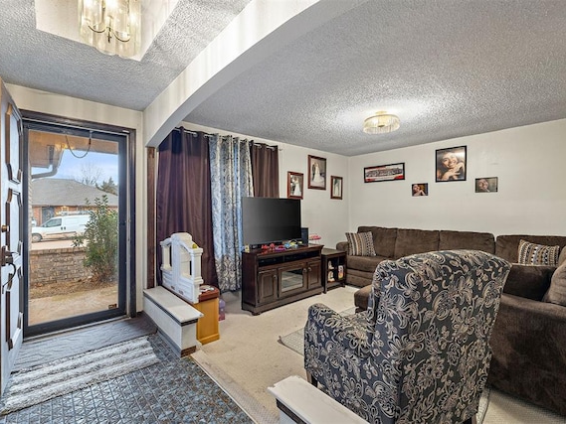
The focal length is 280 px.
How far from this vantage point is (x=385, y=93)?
287 centimetres

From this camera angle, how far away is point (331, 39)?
192 centimetres

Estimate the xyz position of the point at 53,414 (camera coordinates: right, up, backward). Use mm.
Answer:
(-1400, -1235, -1717)

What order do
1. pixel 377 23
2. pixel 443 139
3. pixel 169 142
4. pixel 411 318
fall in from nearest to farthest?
pixel 411 318
pixel 377 23
pixel 169 142
pixel 443 139

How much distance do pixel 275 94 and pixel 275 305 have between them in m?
2.50

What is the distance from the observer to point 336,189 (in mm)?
5811

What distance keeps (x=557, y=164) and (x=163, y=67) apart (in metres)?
4.75

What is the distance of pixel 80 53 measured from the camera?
2.04m

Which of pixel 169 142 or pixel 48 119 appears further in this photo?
pixel 169 142

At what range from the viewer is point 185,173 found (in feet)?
11.9

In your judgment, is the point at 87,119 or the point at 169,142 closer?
the point at 87,119

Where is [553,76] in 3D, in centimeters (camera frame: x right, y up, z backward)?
(233, 117, -247)

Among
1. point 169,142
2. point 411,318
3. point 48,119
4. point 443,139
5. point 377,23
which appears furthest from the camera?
point 443,139

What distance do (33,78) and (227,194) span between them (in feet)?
7.42

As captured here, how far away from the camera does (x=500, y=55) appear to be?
2.13m

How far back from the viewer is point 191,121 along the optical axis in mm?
3719

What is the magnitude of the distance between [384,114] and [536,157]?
91.6 inches

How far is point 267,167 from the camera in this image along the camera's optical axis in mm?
4513

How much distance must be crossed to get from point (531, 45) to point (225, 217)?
3.46m

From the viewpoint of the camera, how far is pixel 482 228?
4356 millimetres

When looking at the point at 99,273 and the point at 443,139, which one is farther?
the point at 443,139

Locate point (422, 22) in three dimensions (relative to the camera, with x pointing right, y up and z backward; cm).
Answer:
(85, 116, -175)

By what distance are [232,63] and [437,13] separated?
1.24 meters
